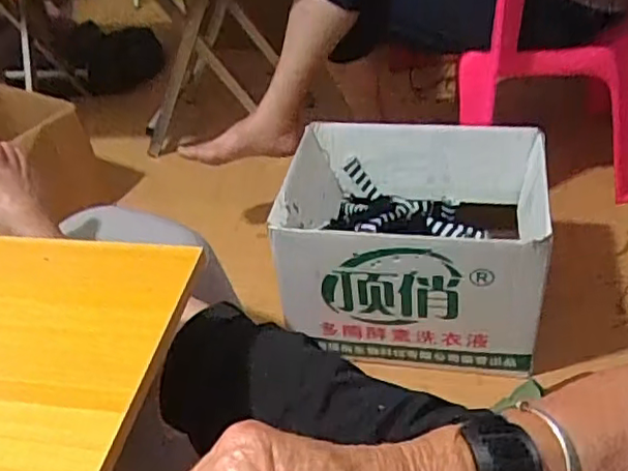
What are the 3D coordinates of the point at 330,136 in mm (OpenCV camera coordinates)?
(26, -154, 1010)

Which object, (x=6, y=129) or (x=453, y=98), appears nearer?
(x=6, y=129)

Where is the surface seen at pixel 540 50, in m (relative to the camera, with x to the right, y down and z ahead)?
(0.337, -0.276, 0.969)

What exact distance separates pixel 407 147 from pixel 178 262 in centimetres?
59.5

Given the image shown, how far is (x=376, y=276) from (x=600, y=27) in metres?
0.514

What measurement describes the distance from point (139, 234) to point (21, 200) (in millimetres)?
184

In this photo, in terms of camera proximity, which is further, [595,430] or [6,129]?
[6,129]

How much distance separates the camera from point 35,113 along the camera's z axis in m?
1.268

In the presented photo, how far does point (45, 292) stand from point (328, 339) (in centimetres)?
53.9

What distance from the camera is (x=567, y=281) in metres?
1.078

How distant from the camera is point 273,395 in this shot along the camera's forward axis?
52.3 centimetres

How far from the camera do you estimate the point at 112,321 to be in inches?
19.19

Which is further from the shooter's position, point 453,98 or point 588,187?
point 453,98

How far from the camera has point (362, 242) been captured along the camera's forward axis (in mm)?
844

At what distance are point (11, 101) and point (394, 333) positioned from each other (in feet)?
2.848

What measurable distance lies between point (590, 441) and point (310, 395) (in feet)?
0.803

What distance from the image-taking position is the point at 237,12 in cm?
144.6

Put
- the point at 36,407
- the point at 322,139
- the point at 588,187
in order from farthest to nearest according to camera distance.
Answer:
the point at 588,187, the point at 322,139, the point at 36,407

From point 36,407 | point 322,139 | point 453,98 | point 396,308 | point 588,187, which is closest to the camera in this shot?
point 36,407

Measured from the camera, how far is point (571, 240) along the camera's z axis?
3.629 feet

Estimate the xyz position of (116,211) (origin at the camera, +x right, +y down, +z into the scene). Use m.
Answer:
(-0.271, -0.033, 0.894)

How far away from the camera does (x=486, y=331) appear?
36.11 inches

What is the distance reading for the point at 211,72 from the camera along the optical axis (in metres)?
1.387
